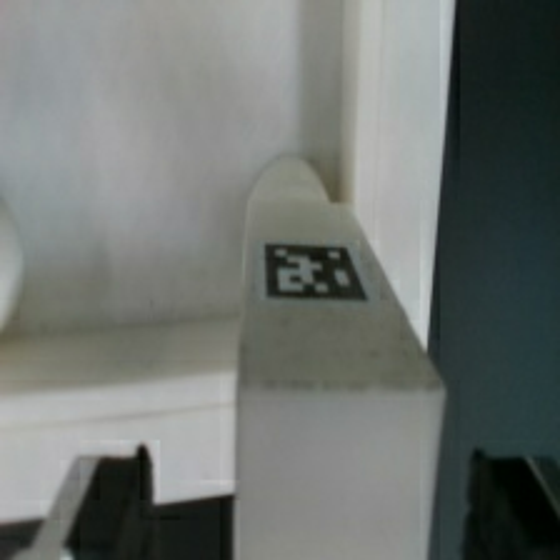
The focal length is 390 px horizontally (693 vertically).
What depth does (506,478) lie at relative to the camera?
76 mm

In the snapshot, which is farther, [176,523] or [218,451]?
[176,523]

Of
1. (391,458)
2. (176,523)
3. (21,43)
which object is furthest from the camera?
(176,523)

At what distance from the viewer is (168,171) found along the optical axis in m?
0.143

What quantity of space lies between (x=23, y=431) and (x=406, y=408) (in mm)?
126

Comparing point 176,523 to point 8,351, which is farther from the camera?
point 176,523

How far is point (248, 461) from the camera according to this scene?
6.1cm

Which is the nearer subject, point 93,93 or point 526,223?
point 93,93

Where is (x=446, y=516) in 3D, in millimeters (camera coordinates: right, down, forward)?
(77, 64, 188)

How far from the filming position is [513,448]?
0.601ft

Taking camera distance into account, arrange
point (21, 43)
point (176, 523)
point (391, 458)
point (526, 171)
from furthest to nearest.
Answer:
point (176, 523)
point (526, 171)
point (21, 43)
point (391, 458)

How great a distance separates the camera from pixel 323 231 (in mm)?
105

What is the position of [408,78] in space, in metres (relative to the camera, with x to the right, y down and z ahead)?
(0.037, -0.033, 0.117)

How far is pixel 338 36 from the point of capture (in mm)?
138

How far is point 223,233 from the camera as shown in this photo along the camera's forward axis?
150 millimetres

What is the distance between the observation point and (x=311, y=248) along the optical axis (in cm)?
9.7

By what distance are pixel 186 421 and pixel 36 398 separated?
0.049m

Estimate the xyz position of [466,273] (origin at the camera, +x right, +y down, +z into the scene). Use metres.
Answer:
(0.075, 0.000, 0.163)

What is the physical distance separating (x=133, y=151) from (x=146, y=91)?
0.013 m

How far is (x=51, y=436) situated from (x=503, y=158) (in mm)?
173

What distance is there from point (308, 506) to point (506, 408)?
15.0 centimetres

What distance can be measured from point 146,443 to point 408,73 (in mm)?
107

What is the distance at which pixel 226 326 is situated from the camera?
0.155 m
